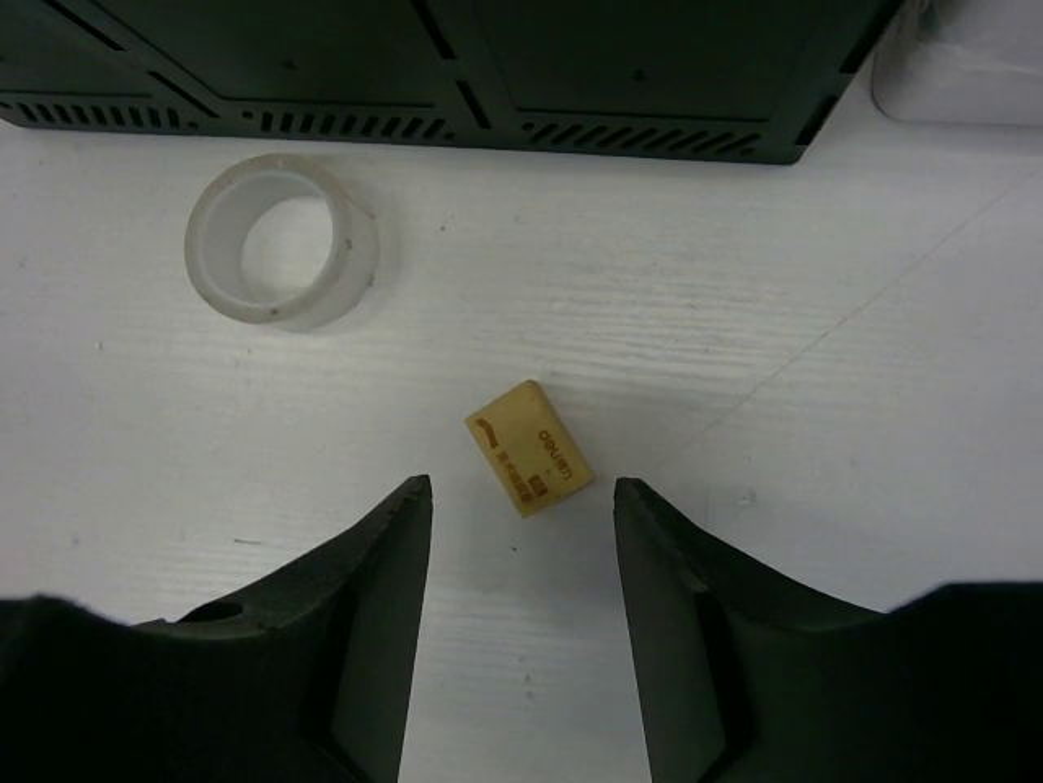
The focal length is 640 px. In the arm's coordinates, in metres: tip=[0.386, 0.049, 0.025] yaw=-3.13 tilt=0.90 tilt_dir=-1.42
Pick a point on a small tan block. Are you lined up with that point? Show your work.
Small tan block: pixel (519, 433)
Where the gripper would land if lowered vertically: (537, 487)
Gap right in the picture ≈ -0.005 m
Gap up in the picture ≈ 0.015 m
Picture right, in the arm's axes = (cos(yaw), sin(yaw)) = (cos(-3.13), sin(-3.13)) = (-1.000, -0.012)
Picture up, in the arm's axes = (-sin(yaw), cos(yaw)) = (0.012, -1.000)
Move = gap right · picture right + gap up · picture up = -0.005 · (-1.000, -0.012) + 0.015 · (0.012, -1.000) = (0.005, -0.015) m
Target = tip + move = (0.386, 0.049) + (0.005, -0.015) = (0.391, 0.034) m
Length of the move = √(0.005² + (-0.015)²) = 0.016 m
Lined up (within 0.02 m)? 0.016 < 0.02, so yes
